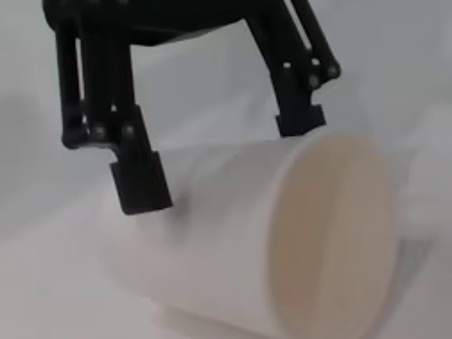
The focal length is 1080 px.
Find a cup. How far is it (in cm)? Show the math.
Pixel: (289, 244)
Opposite edges: (219, 321), (290, 139)
Apparent size = sqrt((290 - 219)^2 + (321 - 139)^2) = 195 px
Physical size ≈ 6.1 cm
Distance = focal length * physical size / apparent size = 1080 * 6.1 / 195 = 33.8 cm
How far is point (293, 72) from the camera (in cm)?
38.0
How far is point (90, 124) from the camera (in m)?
0.33
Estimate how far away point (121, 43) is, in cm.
32.9
